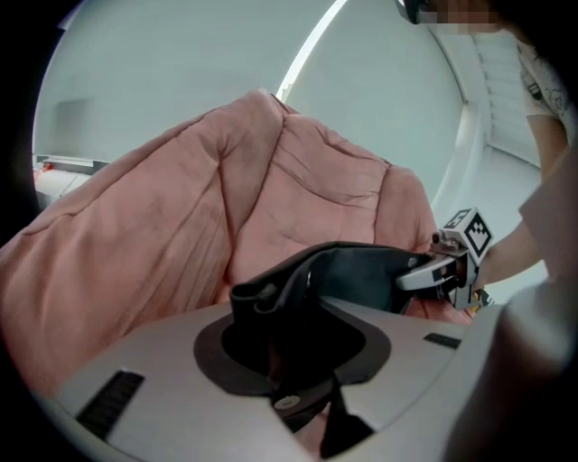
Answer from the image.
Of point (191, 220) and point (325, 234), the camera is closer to point (191, 220).
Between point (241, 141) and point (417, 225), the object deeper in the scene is point (417, 225).
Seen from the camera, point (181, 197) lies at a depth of 133 mm.
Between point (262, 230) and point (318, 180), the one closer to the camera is point (262, 230).
